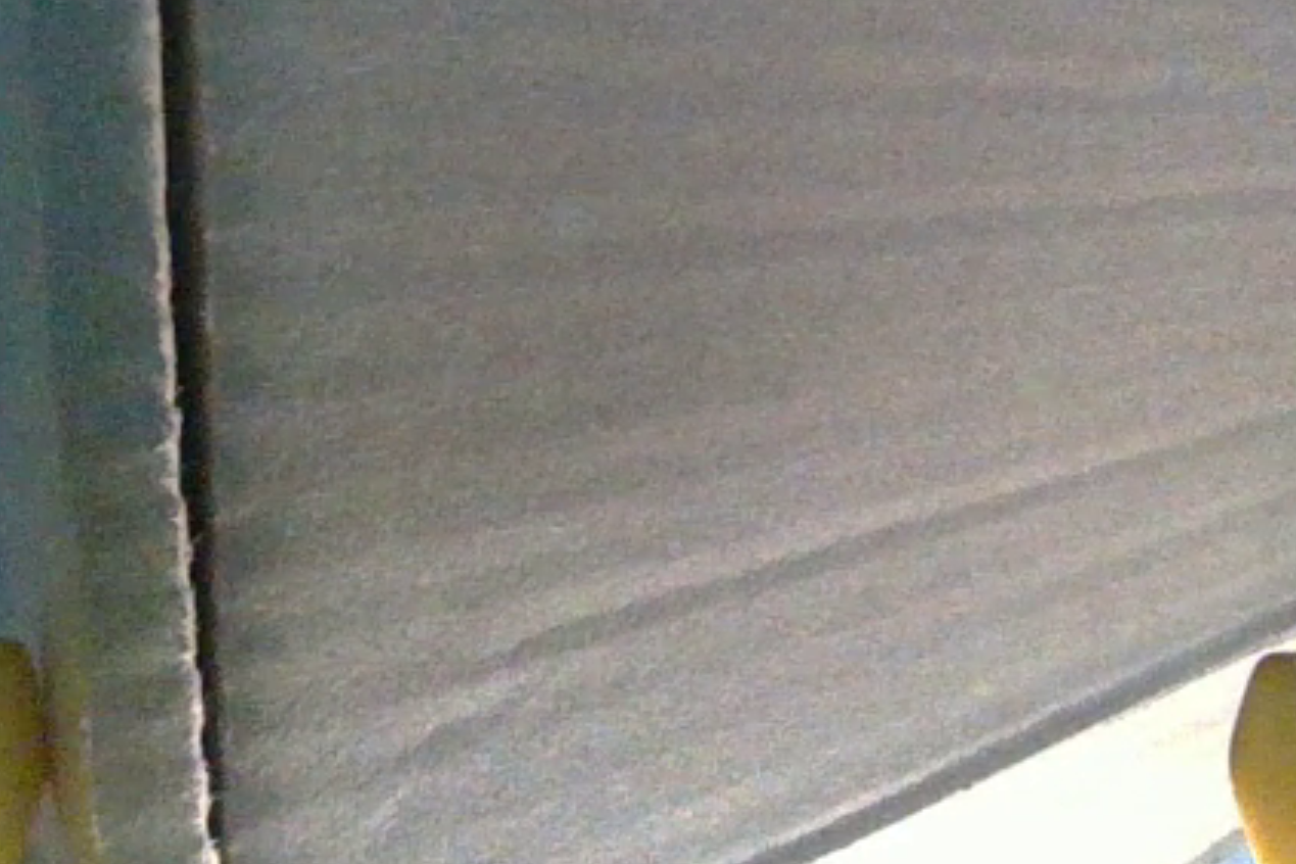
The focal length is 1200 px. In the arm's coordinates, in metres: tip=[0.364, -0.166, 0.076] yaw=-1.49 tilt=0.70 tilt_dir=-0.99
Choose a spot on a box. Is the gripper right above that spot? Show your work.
Box: pixel (865, 154)
Going straight down, the gripper lands at: (421, 560)
Offset right in the image ≈ 0.062 m
Offset up in the image ≈ 0.039 m
Image right, in the arm's axes = (cos(yaw), sin(yaw)) = (cos(-1.49), sin(-1.49)) = (0.081, -0.997)
Image up, in the arm's axes = (-sin(yaw), cos(yaw)) = (0.997, 0.081)
Move = offset right * image right + offset up * image up = 0.062 * (0.081, -0.997) + 0.039 * (0.997, 0.081) = (0.044, -0.059) m
Goal = tip + move = (0.364, -0.166) + (0.044, -0.059) = (0.408, -0.225) m
Length of the move = sqrt(0.044^2 + (-0.059)^2) = 0.074 m
Lined up (within 0.02 m)? 0.074 >= 0.02, so no
